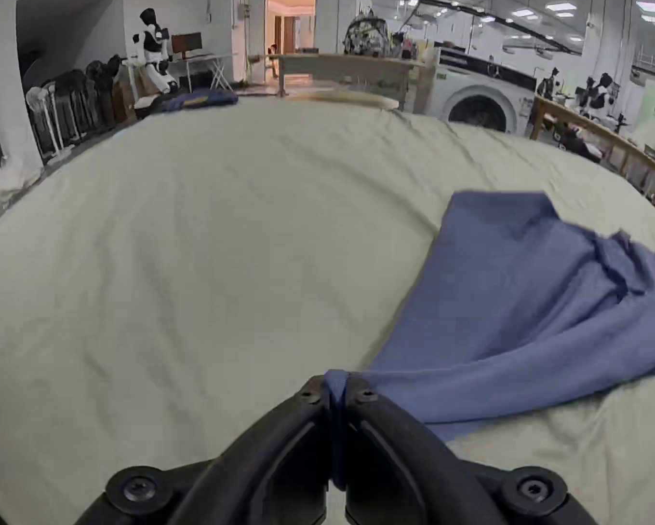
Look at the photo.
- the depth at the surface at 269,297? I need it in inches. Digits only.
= 9
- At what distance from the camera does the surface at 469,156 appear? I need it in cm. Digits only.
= 52
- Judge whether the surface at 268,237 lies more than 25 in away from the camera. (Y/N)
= N
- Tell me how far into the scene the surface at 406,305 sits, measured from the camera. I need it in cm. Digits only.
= 22
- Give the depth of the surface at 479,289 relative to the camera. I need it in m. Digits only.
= 0.21
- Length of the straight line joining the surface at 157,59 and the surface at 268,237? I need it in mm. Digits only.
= 3774
